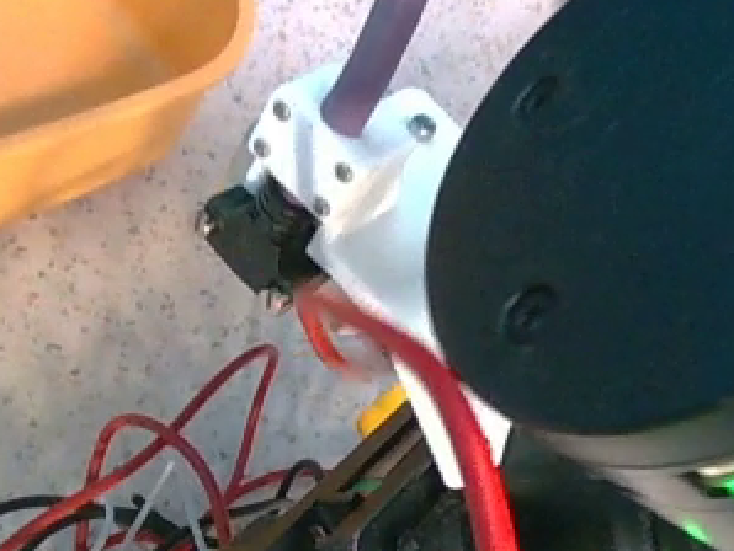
Prompt: Which is the closer of the two, point 732,397 or point 350,207?
Response: Point 732,397.

Prompt: Which is the closer of the two, point 134,318 or point 291,544?
Response: Point 291,544.

Prompt: Which is the closer of the two, point 124,271 or point 550,185?
Response: Point 550,185.

